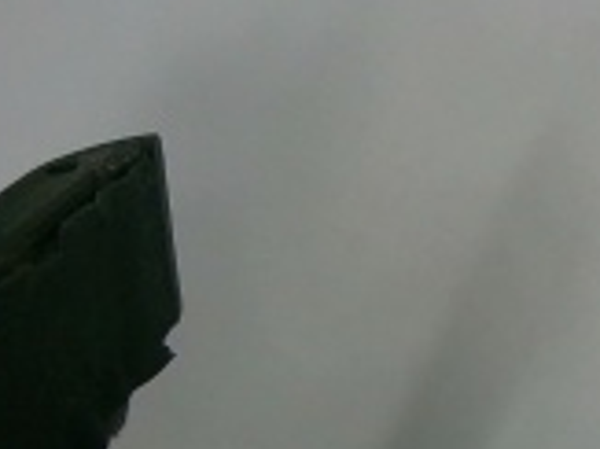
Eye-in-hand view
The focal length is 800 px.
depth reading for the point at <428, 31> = 244 mm
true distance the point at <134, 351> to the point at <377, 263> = 138 mm
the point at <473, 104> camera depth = 235 mm
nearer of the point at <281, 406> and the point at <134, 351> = the point at <134, 351>
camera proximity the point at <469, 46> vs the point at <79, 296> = the point at <79, 296>
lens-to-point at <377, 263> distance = 223 mm
